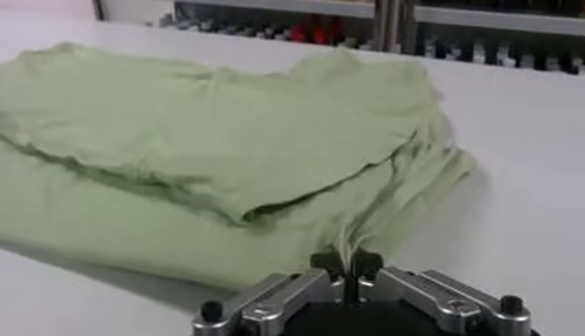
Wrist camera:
How far back from the lens is point (x=328, y=15)? Answer: 1534 mm.
Say the depth of point (x=43, y=165). Answer: 383 mm.
Who is nearer to the camera, point (x=437, y=35) or point (x=555, y=70)? Answer: Point (x=555, y=70).
Could you check which is nearer to the camera, point (x=39, y=87) or point (x=403, y=171)? Answer: Point (x=403, y=171).
